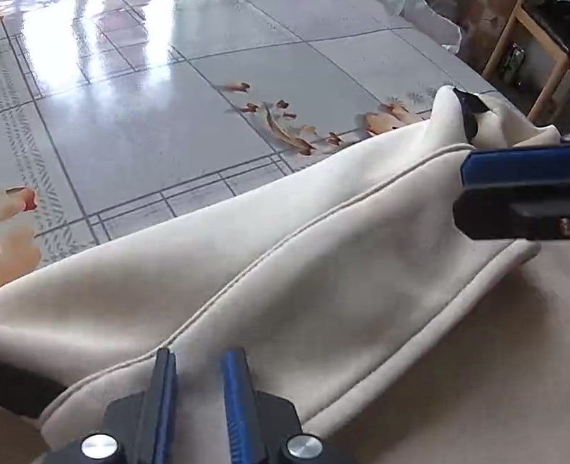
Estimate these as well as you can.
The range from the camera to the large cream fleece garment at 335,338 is 0.13m.
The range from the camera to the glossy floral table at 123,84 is 0.23m.
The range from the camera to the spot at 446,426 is 0.13m.
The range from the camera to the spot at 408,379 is 0.14m.
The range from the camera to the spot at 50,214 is 0.16m.
